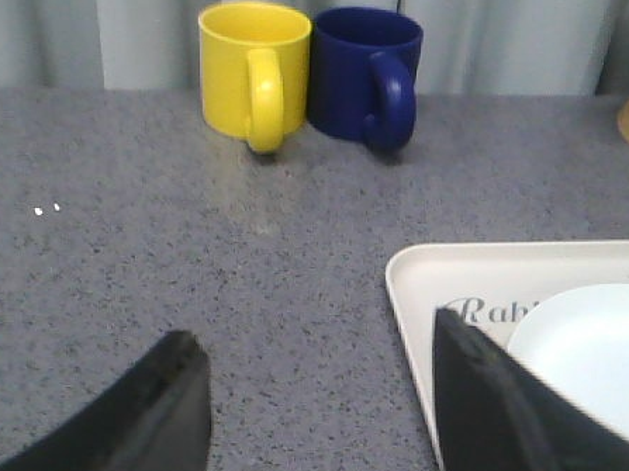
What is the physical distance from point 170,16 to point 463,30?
10.18 inches

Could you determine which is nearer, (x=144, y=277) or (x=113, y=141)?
(x=144, y=277)

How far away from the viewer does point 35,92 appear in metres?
0.597

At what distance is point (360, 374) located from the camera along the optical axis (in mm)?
361

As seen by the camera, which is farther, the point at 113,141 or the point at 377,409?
the point at 113,141

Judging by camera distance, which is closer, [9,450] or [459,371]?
[459,371]

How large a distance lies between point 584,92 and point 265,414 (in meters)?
0.479

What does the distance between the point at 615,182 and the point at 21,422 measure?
441 millimetres

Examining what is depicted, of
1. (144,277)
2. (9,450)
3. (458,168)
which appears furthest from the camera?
(458,168)

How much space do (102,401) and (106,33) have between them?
549 mm

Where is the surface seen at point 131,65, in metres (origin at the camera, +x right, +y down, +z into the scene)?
(-0.160, -0.149, 0.601)

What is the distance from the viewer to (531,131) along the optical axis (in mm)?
594

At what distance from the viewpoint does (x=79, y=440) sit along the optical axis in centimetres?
8.2

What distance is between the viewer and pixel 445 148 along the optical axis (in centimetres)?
56.1

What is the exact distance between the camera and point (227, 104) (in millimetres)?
538

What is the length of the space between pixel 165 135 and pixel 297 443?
30.6cm

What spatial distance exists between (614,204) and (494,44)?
0.670 ft

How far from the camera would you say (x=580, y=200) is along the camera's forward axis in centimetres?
51.0

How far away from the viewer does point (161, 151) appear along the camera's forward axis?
53.2 centimetres

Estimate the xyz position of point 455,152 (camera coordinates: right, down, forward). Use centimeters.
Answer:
(11.4, -6.7, 55.7)

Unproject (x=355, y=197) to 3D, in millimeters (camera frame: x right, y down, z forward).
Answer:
(29, -27, 495)

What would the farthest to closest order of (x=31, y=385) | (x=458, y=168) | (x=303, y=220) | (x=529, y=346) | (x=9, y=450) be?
(x=458, y=168) → (x=303, y=220) → (x=529, y=346) → (x=31, y=385) → (x=9, y=450)

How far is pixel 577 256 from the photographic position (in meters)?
0.446
